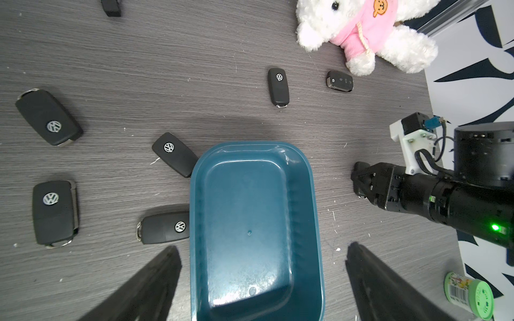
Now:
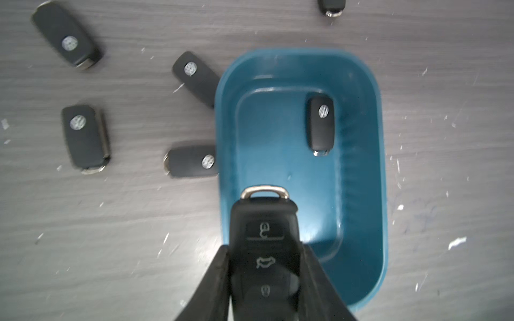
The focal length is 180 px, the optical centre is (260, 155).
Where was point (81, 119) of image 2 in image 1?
[55, 195]
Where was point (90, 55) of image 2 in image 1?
[72, 136]
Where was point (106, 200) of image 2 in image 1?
[68, 273]
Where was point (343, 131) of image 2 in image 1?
[290, 192]
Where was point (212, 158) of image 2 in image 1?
[183, 224]
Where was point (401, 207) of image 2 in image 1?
[338, 249]
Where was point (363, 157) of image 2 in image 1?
[305, 215]
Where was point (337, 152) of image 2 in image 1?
[287, 208]
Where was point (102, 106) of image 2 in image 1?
[77, 179]
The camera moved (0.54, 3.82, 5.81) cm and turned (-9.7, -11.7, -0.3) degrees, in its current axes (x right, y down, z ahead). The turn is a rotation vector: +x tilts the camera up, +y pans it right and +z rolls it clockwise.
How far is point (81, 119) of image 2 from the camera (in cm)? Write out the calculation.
In image 1: (55, 195)
Lens distortion: small
Corrected for the turn = (55, 195) rotated by (9.7, 11.7, 0.3) degrees = (127, 159)
Shift in x = 127 − 81 = 46 px
Pixels from centre = 127 − 260 = -133 px
Depth = (focal length × move right − pixels from centre × move ahead) / shift = (180 × 0.54 − (-133) × 5.81) / 46 = (97.2 − (-772.73)) / 46 = 869.93 / 46 = 18.9 cm
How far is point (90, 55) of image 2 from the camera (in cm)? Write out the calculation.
In image 1: (72, 136)
Lens distortion: small, but non-square pixels can throw off triangulation
Depth ≈ 19.4 cm
